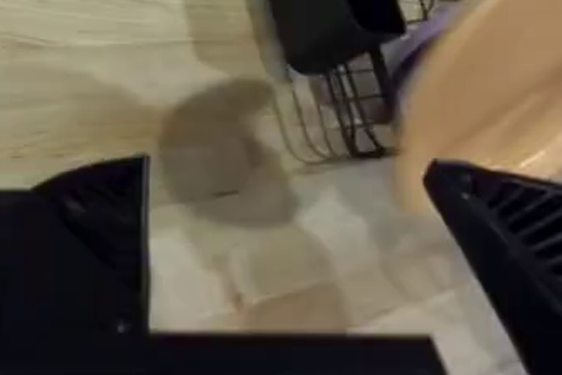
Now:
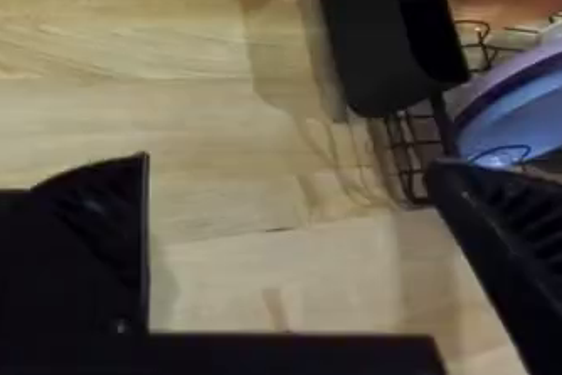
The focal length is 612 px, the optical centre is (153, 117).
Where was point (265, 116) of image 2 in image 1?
[205, 79]
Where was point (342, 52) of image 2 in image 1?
[280, 10]
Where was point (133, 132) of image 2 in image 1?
[70, 103]
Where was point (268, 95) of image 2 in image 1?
[207, 57]
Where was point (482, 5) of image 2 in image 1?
out of view
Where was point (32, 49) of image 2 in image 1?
out of view
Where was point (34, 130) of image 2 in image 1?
out of view
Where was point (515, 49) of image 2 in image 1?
out of view
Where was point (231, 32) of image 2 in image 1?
out of view
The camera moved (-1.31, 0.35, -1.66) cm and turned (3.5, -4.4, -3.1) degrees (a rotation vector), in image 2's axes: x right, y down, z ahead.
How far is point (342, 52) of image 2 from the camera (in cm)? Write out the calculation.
In image 1: (280, 10)
Lens distortion: small
Without the rotation = (280, 10) rotated by (-3.5, 4.4, 3.1) degrees = (333, 55)
Disparity in x = 333 − 342 = -9 px, too small to triangulate
Depth by eye ≈ 55.3 cm
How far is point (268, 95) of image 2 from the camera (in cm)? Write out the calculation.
In image 1: (207, 57)
Lens distortion: small
Without the rotation = (207, 57) rotated by (-3.5, 4.4, 3.1) degrees = (257, 98)
Disparity in x = 257 − 268 = -11 px
Pixels from centre = 257 − 153 = 104 px
Depth = (focal length × move right − pixels from centre × move ahead) ÷ disparity = (612 × (-1.31) − 104 × (-1.66)) ÷ (-11) = (-801.72 − (-172.64)) ÷ (-11) = -629.08 ÷ (-11) = 57.2 cm
